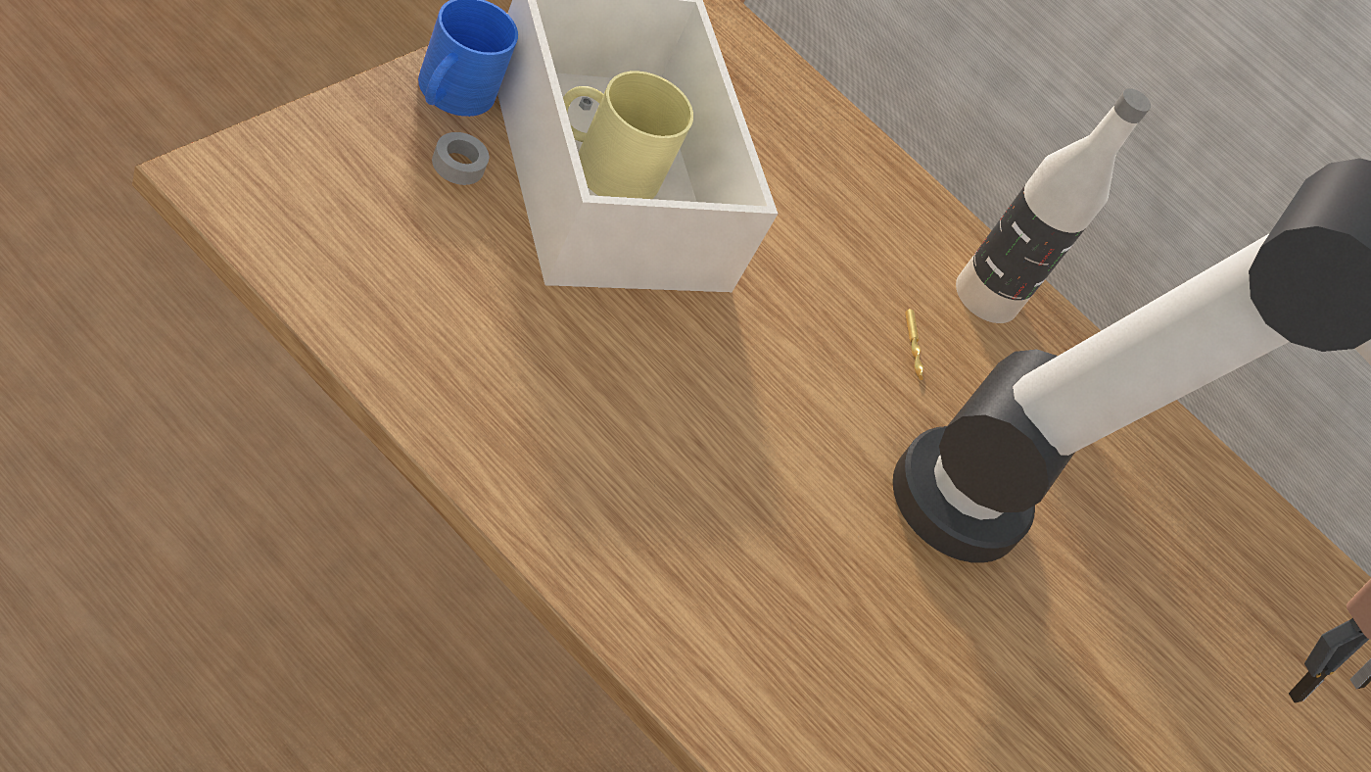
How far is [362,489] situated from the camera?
232.1cm

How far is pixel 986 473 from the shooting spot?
1530mm

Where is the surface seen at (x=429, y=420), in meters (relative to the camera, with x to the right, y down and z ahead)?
(-0.224, 0.030, 1.487)

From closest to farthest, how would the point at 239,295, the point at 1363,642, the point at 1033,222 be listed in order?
the point at 1363,642 → the point at 239,295 → the point at 1033,222

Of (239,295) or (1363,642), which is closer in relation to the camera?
(1363,642)

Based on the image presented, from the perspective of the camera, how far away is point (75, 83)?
2569mm

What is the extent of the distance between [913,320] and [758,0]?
0.751 meters

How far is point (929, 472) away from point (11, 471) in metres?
1.211

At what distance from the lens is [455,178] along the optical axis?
1.663 meters

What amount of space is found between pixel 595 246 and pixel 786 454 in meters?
0.266

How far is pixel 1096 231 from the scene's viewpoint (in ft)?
7.069

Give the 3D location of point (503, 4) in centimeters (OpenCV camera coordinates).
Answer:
(-32.3, -67.9, 302.9)

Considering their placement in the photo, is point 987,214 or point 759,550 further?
point 987,214

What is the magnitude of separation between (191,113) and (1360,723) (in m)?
1.866

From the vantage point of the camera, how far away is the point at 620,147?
65.85 inches

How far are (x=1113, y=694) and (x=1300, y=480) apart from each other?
0.679 metres

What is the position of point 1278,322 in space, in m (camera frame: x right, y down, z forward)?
(0.449, -0.048, 1.288)

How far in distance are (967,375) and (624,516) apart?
45.3 cm

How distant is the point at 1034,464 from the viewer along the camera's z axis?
1494mm

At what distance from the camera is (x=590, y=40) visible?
178.7 cm

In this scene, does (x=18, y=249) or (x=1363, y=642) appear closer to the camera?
(x=1363, y=642)

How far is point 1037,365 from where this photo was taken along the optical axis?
1.550 meters

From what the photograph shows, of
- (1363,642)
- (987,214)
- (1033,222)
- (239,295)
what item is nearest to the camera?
(1363,642)
